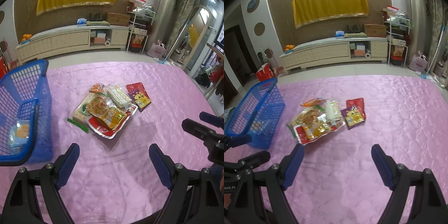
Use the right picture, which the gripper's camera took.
Question: does the red box at column 264, row 72 exceed 70 cm in distance from the camera
True or false?
Answer: True

Question: From the camera, how far is the spot at pixel column 413, row 74, in cm?
Answer: 114 cm

Question: The purple-and-yellow packet at column 354, row 117 vs the long cream cabinet at column 333, row 49: is the first one nearer the camera? True or false?
Answer: True

Question: Give the range difference of the spot at pixel column 274, row 117 relative to the pink quilted cloth at column 397, row 120. Measure in cm.
Answer: 5 cm

Question: How far from the camera would you say the spot at pixel column 354, row 148 is, in cm?
Answer: 26 cm

Question: Estimate the distance from the camera to the spot at pixel column 324, row 173. Measure in cm.
Answer: 22 cm

